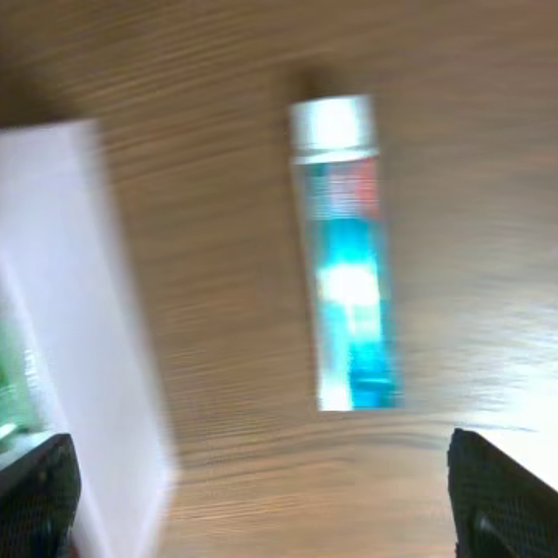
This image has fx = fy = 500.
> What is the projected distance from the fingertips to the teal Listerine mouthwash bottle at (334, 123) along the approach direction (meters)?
0.123
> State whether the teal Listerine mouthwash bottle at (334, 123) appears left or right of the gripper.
right
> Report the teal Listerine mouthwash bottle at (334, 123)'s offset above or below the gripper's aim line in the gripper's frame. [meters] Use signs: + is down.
-0.046
